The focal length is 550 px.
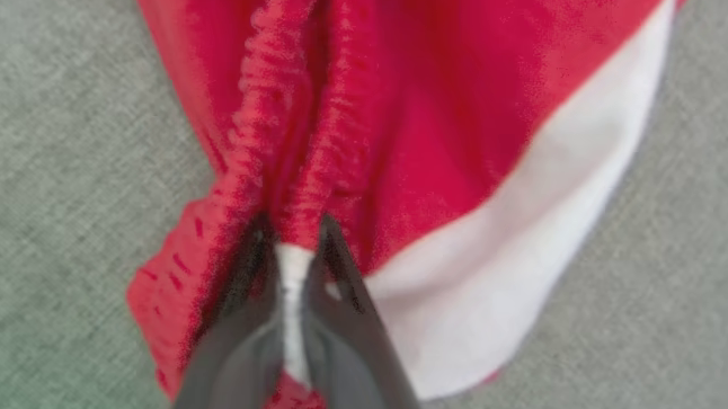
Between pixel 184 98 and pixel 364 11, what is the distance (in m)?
0.033

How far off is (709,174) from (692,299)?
2.7cm

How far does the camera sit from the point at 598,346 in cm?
11.9

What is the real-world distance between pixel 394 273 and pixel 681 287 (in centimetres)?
6.7

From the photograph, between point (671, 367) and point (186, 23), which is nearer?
point (186, 23)

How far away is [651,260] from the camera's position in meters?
0.124

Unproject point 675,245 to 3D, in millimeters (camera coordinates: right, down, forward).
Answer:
(64, 8, 126)

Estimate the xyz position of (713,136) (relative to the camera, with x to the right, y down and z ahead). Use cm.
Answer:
(7.6, -1.5, 13.2)

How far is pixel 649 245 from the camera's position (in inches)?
4.89

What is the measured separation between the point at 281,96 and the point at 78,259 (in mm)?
41

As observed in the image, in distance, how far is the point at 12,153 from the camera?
0.080 m

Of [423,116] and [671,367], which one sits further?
[671,367]

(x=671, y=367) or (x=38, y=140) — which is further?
(x=671, y=367)

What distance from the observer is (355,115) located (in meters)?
0.090

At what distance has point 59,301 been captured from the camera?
82mm

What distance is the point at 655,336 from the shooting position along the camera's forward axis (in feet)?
0.404

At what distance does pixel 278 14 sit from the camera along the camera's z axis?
84 millimetres

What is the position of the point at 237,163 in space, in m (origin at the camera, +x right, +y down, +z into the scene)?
(-0.020, -0.007, 0.085)

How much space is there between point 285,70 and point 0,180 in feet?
0.158

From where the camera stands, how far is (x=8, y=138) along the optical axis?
0.261 feet

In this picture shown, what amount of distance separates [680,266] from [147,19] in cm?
11.7
